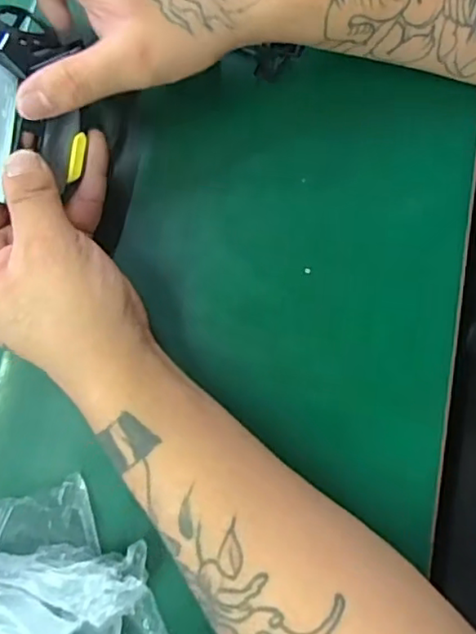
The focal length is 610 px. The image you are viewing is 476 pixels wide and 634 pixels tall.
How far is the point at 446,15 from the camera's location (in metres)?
0.311

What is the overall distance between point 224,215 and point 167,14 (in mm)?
131

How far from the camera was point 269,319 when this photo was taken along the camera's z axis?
36.3 centimetres

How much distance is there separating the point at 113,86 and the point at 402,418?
0.239 metres

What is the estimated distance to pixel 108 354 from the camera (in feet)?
0.930

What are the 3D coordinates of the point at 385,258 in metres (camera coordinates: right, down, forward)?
(0.088, -0.037, 0.370)

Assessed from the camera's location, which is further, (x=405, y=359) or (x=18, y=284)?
(x=405, y=359)

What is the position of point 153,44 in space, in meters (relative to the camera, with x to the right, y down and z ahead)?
(-0.040, -0.129, 0.267)

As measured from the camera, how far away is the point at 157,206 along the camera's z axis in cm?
35.8

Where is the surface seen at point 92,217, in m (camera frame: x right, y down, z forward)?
(-0.080, -0.055, 0.326)

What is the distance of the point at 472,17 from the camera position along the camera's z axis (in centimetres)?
31.3

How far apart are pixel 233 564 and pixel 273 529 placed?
2.2 centimetres

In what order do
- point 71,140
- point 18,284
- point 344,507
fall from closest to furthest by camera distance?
point 18,284 < point 71,140 < point 344,507

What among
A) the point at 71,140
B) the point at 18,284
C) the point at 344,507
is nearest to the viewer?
the point at 18,284

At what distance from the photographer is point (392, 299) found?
370mm

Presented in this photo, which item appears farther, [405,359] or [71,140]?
[405,359]

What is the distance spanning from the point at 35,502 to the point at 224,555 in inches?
4.31

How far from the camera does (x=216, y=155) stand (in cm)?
36.3

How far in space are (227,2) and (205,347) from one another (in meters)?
0.188

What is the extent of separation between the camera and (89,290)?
277 mm

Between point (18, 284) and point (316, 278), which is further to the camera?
point (316, 278)

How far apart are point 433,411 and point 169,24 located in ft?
0.836

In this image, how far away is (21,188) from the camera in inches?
11.13
